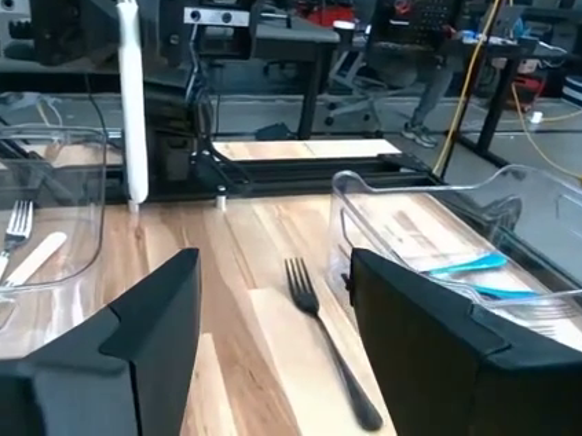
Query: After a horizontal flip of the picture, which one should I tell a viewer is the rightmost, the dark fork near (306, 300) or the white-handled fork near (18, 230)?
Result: the white-handled fork
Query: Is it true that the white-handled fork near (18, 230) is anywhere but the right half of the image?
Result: yes
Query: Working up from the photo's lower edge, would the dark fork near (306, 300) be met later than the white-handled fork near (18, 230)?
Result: no
